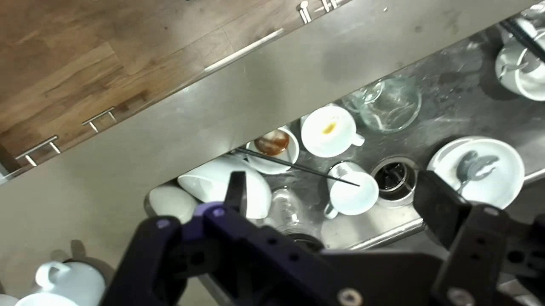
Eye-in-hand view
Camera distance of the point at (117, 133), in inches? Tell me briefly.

The point at (117, 133) appears at a camera distance of 15.0 inches.

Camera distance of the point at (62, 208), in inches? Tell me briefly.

The point at (62, 208) appears at a camera distance of 16.5 inches.

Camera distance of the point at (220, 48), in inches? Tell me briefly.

The point at (220, 48) appears at a camera distance of 48.5 inches.

